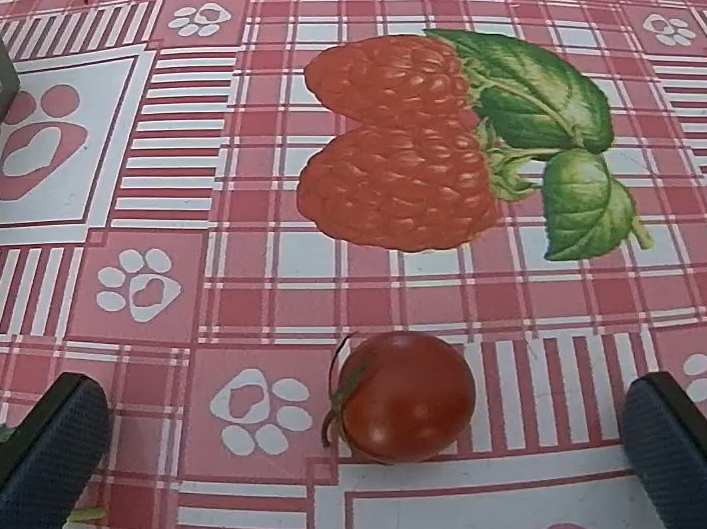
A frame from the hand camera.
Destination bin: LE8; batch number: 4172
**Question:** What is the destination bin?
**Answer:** Bin LE8

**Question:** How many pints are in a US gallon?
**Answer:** There are 8 pints in a US gallon.

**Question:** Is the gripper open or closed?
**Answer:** The gripper is open.

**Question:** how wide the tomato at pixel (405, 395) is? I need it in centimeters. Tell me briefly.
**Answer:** Looks like 2.5cm.

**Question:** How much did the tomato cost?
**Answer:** I can't tell the tomato's price from a photo.

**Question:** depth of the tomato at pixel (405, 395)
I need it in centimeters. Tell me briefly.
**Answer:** That's 9.8cm.

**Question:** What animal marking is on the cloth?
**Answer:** The cloth has paw prints on it.

